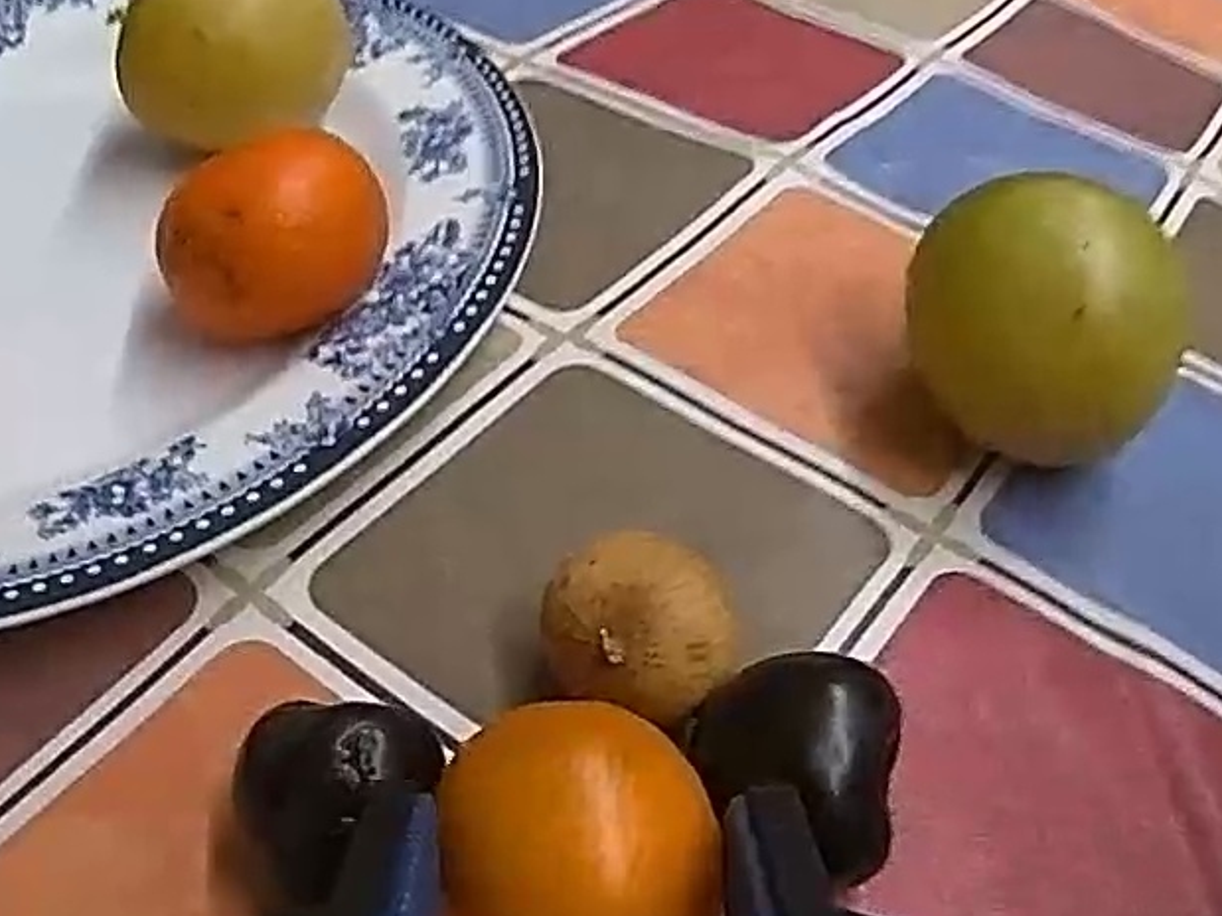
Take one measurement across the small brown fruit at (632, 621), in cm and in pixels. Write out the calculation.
Actual size: about 2.6 cm
Edges: (546, 595), (735, 653)
Apparent size = sqrt((735 - 546)^2 + (653 - 595)^2) = 198 px
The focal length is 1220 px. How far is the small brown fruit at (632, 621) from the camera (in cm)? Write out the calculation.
Depth = focal length * actual size / apparent size = 1220 * 2.6 / 198 = 16.0 cm
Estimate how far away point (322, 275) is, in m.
0.196
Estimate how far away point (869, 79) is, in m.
0.288
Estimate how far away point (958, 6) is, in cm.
32.3
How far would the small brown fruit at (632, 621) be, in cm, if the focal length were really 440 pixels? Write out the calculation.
Depth = focal length * actual size / apparent size = 440 * 2.6 / 198 = 5.8 cm
